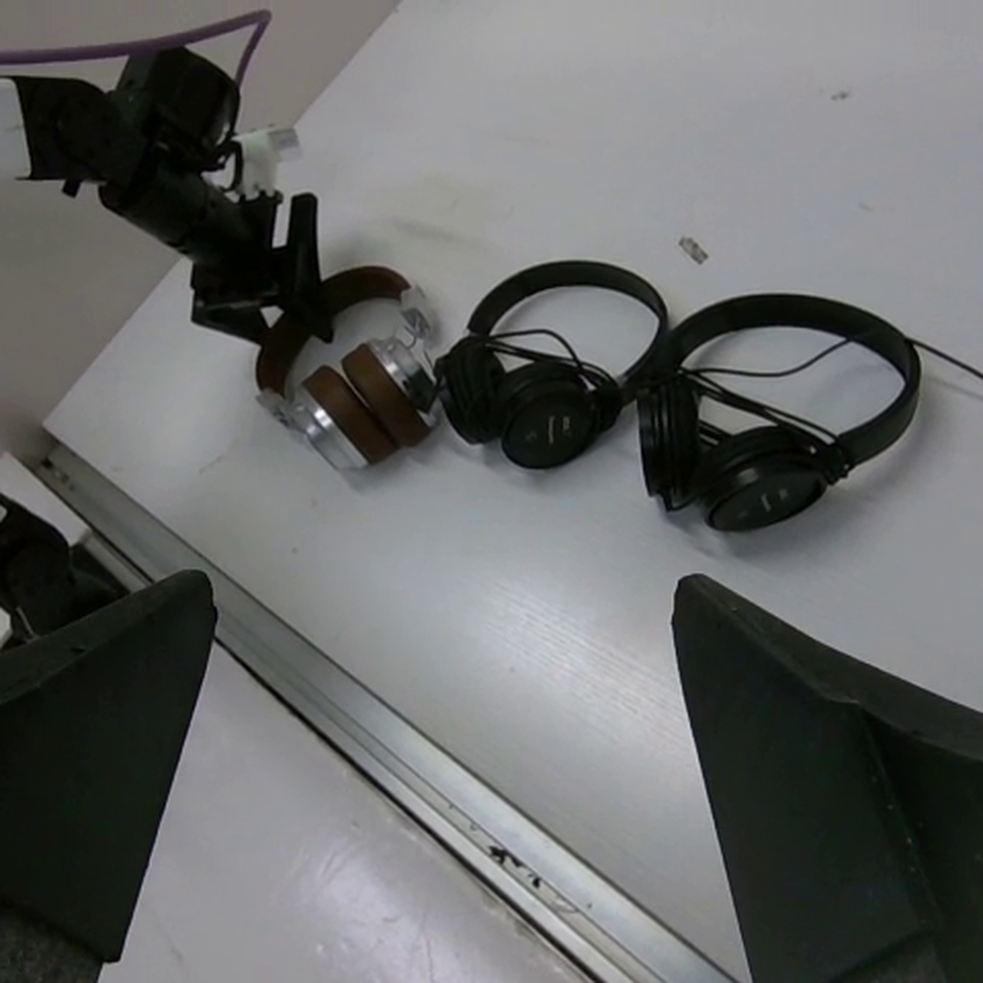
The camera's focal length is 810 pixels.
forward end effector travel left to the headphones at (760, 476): 0.187 m
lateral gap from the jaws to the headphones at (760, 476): right by 0.152 m
